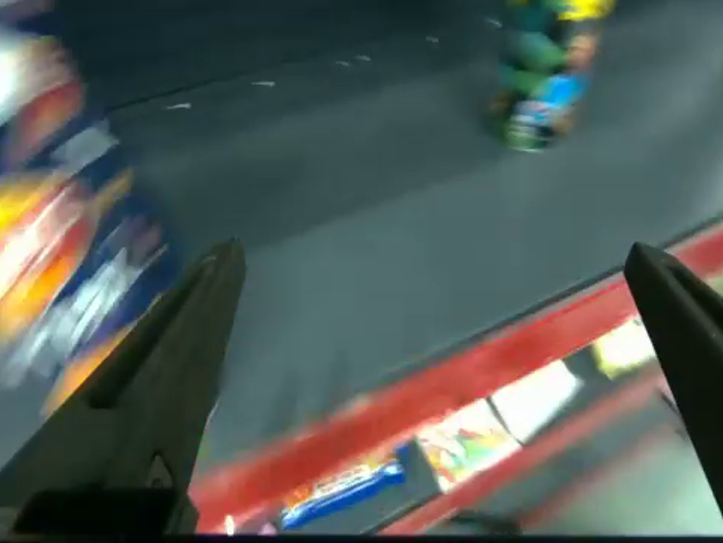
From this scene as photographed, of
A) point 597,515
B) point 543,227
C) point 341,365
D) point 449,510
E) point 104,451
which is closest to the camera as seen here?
point 104,451

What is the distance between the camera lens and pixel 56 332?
192 mm

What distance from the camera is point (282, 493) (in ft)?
0.960

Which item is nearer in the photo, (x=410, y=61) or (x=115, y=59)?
(x=115, y=59)

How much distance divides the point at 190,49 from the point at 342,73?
138 mm

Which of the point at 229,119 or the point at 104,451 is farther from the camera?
the point at 229,119

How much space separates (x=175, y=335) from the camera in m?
0.093

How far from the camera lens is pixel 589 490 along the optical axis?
3.354 feet

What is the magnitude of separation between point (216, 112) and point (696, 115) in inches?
17.56

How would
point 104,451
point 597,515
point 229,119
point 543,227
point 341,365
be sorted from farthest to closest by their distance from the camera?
point 597,515 > point 229,119 > point 543,227 > point 341,365 > point 104,451

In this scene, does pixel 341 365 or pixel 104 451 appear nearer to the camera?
pixel 104 451

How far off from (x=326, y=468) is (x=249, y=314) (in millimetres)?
113

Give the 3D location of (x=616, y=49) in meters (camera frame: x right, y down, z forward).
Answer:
(0.284, -0.247, 0.527)

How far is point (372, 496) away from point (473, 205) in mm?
427

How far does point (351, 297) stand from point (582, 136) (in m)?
0.266

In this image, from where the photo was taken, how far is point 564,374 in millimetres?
715

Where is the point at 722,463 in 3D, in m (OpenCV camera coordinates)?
(0.064, 0.034, 0.081)

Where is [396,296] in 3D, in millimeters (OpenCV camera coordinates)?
(25, 18, 339)

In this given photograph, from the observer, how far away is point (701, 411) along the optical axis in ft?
0.289

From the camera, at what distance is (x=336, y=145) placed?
449mm

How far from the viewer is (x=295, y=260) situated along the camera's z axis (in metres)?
0.367

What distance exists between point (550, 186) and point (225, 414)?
0.982 ft

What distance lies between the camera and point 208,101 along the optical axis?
441 millimetres
